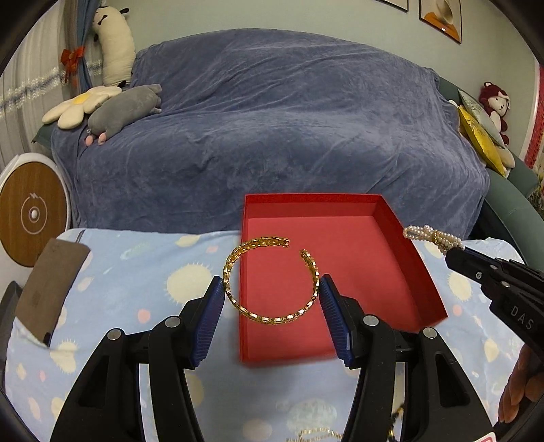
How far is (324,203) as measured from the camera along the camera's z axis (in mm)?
345

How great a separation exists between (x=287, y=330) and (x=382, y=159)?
683 mm

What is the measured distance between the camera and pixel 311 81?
2.738ft

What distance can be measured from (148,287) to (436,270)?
0.457 m

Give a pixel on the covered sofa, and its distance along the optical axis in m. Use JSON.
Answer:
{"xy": [272, 129], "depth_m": 0.670}

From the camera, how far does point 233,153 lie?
650 millimetres

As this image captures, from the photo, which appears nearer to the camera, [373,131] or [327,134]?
[327,134]

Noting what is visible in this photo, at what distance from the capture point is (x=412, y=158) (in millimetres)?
661

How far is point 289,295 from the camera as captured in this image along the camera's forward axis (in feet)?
0.833

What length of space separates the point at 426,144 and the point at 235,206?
89.8 centimetres

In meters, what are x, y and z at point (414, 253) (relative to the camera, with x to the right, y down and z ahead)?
(0.201, 0.036, 0.251)

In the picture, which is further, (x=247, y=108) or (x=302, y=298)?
(x=247, y=108)

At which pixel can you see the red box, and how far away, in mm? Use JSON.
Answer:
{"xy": [343, 279], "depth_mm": 272}

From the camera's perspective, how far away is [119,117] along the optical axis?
669mm

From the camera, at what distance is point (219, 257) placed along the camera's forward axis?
0.958 feet

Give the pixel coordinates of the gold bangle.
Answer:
(270, 281)

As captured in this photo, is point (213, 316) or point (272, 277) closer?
point (213, 316)

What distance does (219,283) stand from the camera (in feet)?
0.368

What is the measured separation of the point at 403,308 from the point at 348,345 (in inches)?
9.20

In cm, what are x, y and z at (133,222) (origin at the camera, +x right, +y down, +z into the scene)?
(-61.0, -2.8, 77.6)
